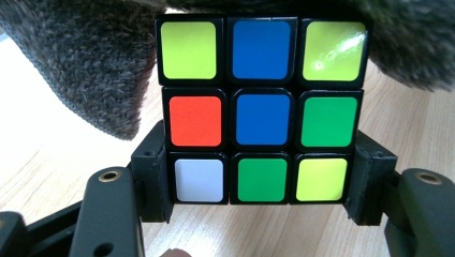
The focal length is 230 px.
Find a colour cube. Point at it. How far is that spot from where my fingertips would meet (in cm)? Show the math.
Where the fingertips would meet: at (248, 141), depth ≈ 11.2 cm
Colour cube: at (261, 74), depth ≈ 6.9 cm
Forward = object depth − fingertip depth = 6.9 − 11.2 = -4.3 cm
Right of the fingertips ≈ 0.0 cm
Down from the fingertips ≈ -2.3 cm
Total distance = √(forward² + right² + down²) = √((-4.3)² + 0.0² + (-2.3)²) = 4.9 cm
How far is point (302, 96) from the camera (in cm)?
7.1
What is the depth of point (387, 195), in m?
0.072
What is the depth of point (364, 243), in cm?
12.3
